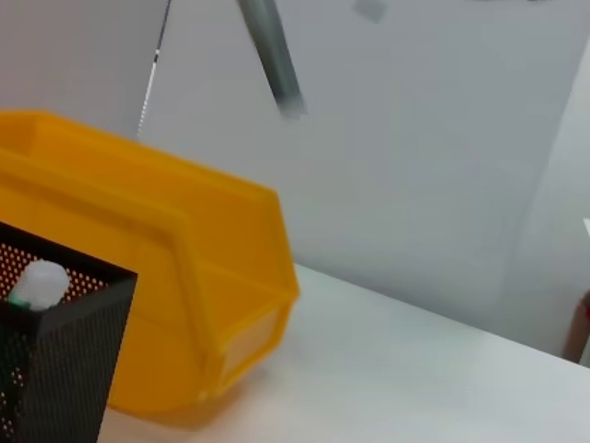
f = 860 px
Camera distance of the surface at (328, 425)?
Its depth is about 51.9 centimetres.
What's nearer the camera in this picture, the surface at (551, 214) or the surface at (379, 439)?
I'd say the surface at (379, 439).
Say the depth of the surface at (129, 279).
Depth: 34.3 centimetres.
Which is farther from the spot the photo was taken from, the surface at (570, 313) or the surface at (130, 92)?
The farther one is the surface at (570, 313).
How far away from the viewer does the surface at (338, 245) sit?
85.4 centimetres.
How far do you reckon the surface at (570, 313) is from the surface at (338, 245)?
It comes to 196.9 centimetres.
